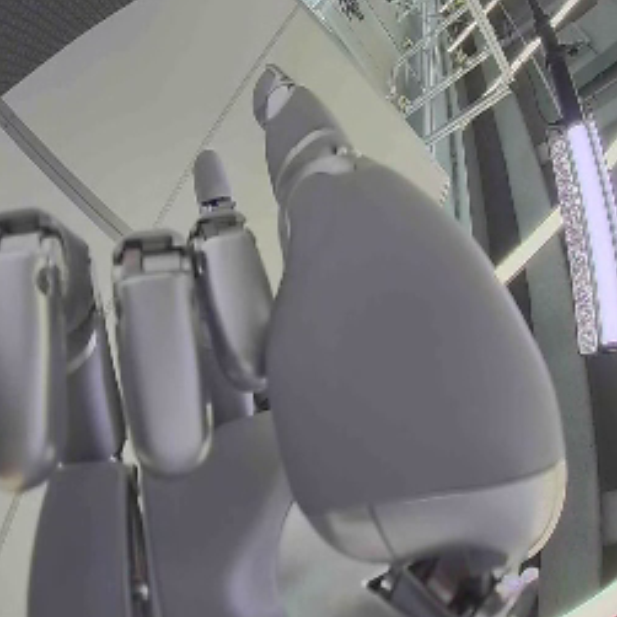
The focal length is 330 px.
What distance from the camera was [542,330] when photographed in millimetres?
2046

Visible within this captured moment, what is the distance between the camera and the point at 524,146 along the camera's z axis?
2416mm

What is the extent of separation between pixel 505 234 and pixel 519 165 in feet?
1.761

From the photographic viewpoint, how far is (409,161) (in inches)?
56.89

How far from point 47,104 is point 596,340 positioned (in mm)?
1261

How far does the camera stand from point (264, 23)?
41.96 inches

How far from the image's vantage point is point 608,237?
0.460 metres

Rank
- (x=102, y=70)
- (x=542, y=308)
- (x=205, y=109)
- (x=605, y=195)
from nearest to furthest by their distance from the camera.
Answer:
1. (x=605, y=195)
2. (x=102, y=70)
3. (x=205, y=109)
4. (x=542, y=308)

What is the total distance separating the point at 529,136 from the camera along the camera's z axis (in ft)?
7.776

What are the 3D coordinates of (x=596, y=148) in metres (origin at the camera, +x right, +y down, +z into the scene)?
(0.564, -0.213, 0.467)

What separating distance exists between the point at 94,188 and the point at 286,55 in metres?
0.849

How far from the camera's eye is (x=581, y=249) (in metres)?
0.496

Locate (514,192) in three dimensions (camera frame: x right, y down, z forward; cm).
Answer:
(177.1, -70.9, 243.2)

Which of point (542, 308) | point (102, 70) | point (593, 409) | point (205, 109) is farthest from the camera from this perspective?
point (542, 308)

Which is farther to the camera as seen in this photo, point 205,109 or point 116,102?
point 205,109

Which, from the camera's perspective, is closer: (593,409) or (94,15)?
(94,15)

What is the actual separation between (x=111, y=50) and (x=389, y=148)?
3.830 feet

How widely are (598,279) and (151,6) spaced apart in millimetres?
1274

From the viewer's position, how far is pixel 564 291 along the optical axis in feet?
6.429

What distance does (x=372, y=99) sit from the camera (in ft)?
4.275

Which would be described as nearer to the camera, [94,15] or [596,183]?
[94,15]

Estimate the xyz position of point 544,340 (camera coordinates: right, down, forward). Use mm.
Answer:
(1625, 258, 2001)

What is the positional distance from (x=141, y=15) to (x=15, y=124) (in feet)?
1.497
